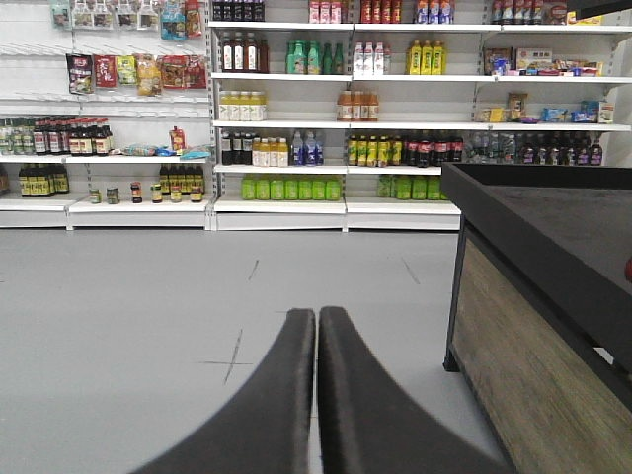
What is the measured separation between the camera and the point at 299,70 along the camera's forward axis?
3.011 meters

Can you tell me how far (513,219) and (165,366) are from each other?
127.1 centimetres

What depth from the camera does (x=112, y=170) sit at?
135.73 inches

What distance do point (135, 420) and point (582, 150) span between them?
117.77 inches

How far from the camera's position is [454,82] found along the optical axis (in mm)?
3283

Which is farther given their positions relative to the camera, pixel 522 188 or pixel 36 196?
pixel 36 196

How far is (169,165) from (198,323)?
1.677 metres

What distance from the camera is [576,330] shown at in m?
0.909

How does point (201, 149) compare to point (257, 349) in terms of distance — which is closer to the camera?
point (257, 349)

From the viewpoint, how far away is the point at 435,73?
307.1 centimetres

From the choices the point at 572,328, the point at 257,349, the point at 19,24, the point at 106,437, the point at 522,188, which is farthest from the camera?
the point at 19,24

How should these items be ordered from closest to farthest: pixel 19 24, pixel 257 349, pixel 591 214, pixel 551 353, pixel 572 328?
pixel 572 328, pixel 551 353, pixel 591 214, pixel 257 349, pixel 19 24

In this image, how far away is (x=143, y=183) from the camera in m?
3.482

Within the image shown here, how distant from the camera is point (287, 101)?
3333 millimetres

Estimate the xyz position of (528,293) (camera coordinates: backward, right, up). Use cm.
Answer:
(-110.0, 48.3, -16.1)

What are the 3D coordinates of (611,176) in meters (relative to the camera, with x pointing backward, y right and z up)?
(-1.595, 0.969, 0.150)

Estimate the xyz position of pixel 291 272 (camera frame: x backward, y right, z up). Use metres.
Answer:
(-2.564, -0.112, -0.263)

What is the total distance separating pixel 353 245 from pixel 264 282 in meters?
0.755

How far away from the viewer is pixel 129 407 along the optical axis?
1515 mm

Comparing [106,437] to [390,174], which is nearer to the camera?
[106,437]

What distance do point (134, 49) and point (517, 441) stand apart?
3133 mm

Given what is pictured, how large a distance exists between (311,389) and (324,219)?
3.103 m

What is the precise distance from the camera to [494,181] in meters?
1.590
